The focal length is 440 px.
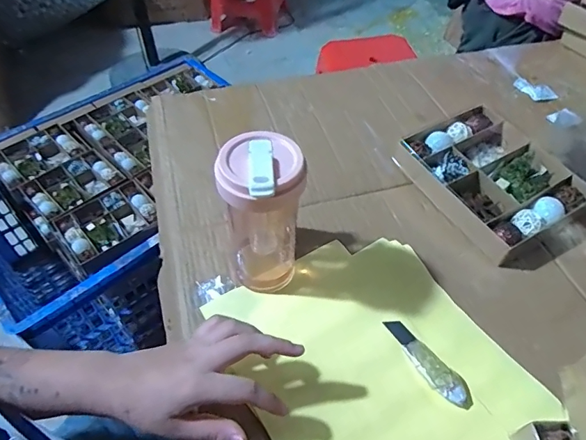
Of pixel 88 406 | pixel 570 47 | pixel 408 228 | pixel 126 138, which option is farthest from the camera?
pixel 126 138

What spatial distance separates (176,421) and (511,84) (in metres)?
0.736

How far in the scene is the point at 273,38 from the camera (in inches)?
92.72

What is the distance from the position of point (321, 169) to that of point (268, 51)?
1.908m

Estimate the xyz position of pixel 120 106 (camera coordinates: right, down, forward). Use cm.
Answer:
(-49.7, -32.8, 126.6)

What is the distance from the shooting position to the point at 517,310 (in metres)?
0.494

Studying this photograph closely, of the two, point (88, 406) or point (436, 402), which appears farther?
point (436, 402)

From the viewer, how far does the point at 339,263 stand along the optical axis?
531mm

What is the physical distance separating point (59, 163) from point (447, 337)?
1048mm

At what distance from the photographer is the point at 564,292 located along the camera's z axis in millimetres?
506

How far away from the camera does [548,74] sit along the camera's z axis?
2.595 feet

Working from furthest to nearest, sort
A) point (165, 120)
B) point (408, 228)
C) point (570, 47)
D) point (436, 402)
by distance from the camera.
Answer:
1. point (570, 47)
2. point (165, 120)
3. point (408, 228)
4. point (436, 402)

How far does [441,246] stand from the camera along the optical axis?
552mm

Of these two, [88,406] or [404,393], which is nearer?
[88,406]

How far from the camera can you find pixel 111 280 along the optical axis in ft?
3.082

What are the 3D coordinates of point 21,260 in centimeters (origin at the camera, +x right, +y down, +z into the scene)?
(-85.8, 12.7, 139.0)

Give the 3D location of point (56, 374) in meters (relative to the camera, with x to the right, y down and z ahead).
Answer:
(-0.201, 0.131, 0.374)

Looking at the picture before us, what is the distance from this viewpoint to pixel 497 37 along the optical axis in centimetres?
95.0

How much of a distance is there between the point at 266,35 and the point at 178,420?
7.593 feet

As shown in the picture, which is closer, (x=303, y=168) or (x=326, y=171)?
(x=303, y=168)

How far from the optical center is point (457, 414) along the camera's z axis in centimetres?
41.3

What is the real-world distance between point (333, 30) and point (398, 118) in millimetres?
1888

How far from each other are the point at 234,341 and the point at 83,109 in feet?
3.769
